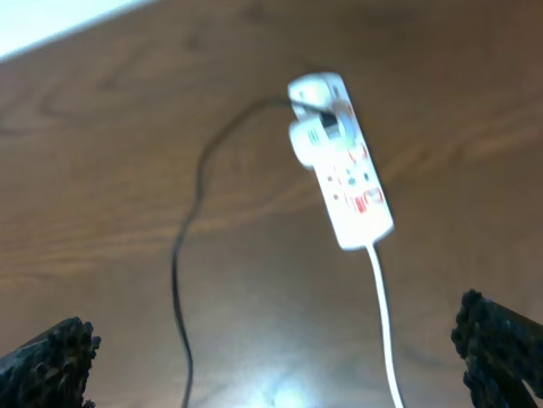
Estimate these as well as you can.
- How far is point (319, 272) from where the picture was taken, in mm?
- about 438 millimeters
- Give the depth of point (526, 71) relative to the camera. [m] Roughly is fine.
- about 0.43 meters
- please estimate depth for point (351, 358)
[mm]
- about 422 millimeters
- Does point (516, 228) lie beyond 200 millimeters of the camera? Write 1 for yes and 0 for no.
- 1
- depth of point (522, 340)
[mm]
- about 74 millimeters
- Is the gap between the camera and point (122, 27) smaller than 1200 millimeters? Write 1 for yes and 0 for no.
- 1
